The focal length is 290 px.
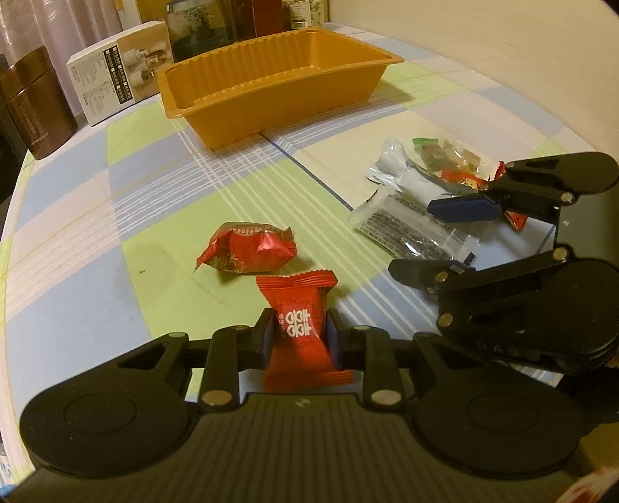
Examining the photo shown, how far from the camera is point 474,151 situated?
26.8 cm

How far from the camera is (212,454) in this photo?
42mm

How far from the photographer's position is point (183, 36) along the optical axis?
15.97 inches

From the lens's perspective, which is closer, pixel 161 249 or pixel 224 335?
pixel 224 335

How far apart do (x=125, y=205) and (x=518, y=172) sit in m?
0.331

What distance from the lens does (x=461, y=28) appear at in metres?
0.392

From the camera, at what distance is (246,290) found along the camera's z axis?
0.189 meters

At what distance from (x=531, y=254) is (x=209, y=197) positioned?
11.16 inches

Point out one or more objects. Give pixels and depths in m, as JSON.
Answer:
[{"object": "red packet", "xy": [300, 325], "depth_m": 0.137}, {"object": "crinkled red candy", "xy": [248, 248], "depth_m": 0.178}, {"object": "table", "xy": [77, 217], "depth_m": 0.246}]

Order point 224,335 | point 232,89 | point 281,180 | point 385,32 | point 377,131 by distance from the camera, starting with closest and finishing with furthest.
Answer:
point 224,335 < point 281,180 < point 377,131 < point 232,89 < point 385,32

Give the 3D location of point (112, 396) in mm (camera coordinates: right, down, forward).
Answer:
(-46, 36, 52)

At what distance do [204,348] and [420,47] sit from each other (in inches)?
27.79

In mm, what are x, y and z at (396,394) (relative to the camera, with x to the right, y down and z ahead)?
(23, 36, 61)

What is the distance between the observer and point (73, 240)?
225 millimetres

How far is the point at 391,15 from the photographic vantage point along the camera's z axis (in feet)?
1.644

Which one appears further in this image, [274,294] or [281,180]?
[281,180]

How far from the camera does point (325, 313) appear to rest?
14.6 centimetres

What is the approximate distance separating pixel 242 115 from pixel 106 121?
0.313 metres
